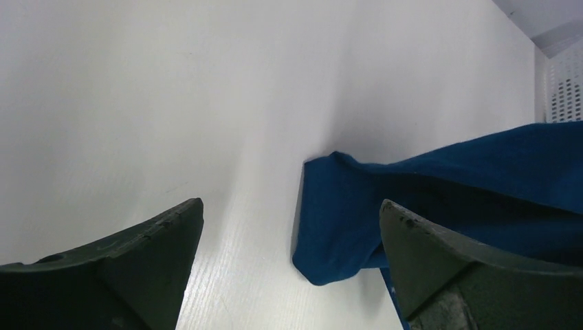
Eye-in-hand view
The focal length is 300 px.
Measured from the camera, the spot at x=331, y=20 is 38.0 cm away.
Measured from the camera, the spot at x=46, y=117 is 22.5 cm away.
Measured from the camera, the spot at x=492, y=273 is 6.2 cm away.
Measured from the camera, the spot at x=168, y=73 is 27.4 cm away.
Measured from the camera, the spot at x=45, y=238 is 21.4 cm away.
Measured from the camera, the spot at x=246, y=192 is 29.4 cm away.
